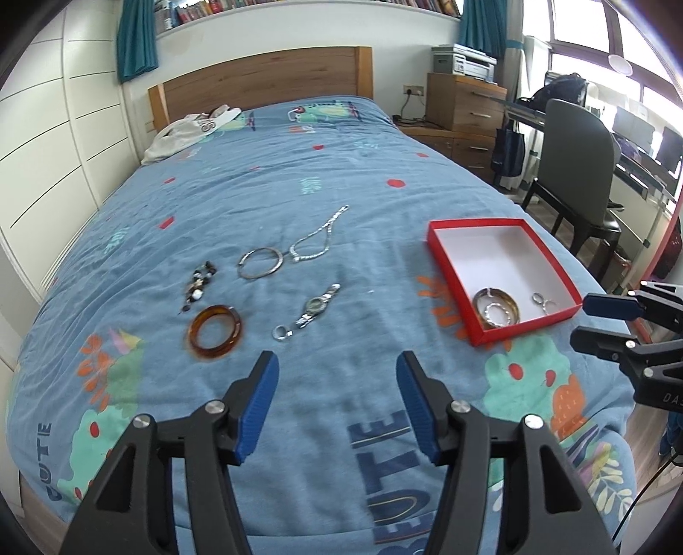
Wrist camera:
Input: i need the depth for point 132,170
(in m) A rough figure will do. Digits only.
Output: 1.37
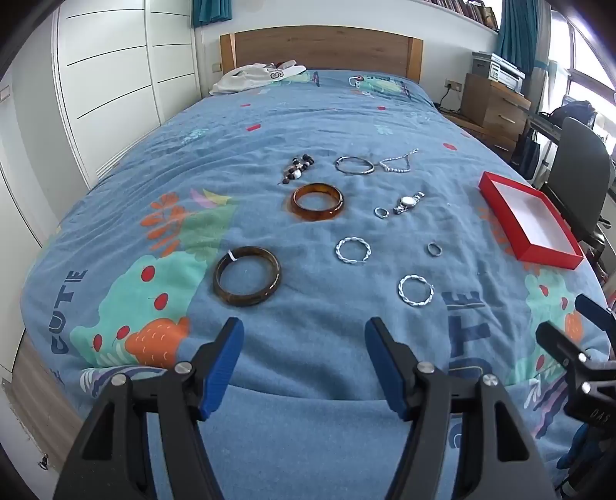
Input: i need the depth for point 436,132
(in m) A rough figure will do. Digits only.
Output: 0.61
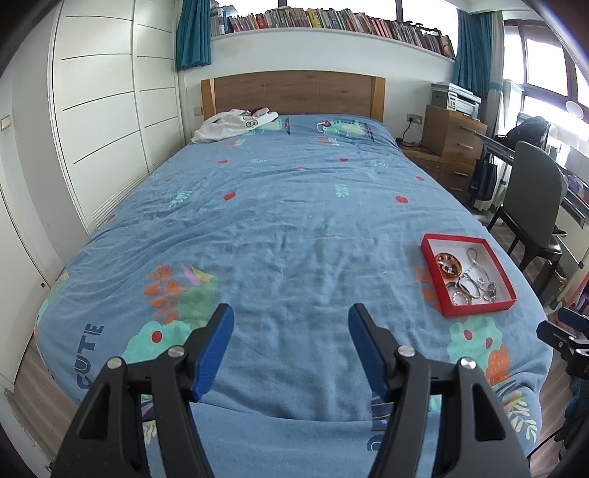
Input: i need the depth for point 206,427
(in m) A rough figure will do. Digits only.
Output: 0.21
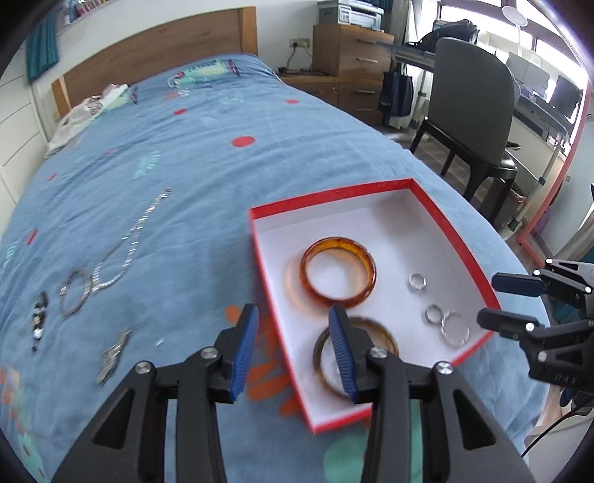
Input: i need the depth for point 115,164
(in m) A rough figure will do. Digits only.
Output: 0.38
